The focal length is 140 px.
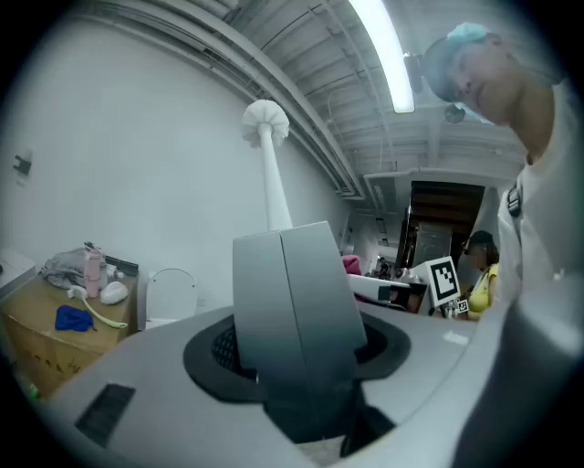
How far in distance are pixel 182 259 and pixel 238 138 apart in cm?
130.6

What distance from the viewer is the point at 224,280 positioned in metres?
1.336

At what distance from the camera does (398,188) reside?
7.528 feet

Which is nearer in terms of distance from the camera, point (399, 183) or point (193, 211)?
point (193, 211)

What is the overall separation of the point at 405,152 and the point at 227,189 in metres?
2.569

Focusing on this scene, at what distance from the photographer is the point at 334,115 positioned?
57.94 inches

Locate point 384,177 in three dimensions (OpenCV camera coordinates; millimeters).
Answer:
(1690, -1038, 2190)

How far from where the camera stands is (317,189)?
2428 mm

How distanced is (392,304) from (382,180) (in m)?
2.878

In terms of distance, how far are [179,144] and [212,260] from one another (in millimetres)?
1090

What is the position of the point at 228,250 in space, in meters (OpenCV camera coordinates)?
(-0.679, 0.181, 1.351)

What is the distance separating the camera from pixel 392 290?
15.6cm

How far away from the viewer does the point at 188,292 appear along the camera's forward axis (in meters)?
0.858

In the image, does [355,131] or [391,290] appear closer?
[391,290]

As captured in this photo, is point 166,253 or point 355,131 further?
point 355,131

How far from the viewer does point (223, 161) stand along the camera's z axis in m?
1.164

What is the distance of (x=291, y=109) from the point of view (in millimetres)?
1248
